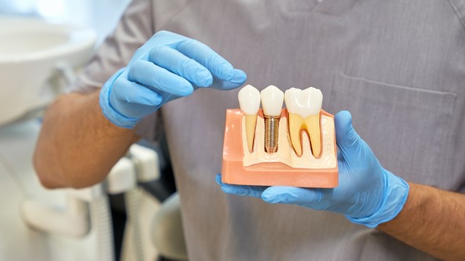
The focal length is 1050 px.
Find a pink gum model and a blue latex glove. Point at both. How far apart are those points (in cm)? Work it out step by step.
Pink gum model: at (272, 168), depth ≈ 101.8 cm
Blue latex glove: at (354, 185), depth ≈ 103.5 cm
Difference across the image ≈ 8.4 cm
Depth difference = 103.5 - 101.8 = 1.7 cm
Total distance = √(difference across the image² + depth difference²) = √(8.4² + 1.7²) = 8.6 cm
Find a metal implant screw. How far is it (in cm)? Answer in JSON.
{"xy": [271, 134], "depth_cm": 104.4}
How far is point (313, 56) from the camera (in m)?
1.189
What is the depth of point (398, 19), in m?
1.166
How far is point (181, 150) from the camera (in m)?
1.262
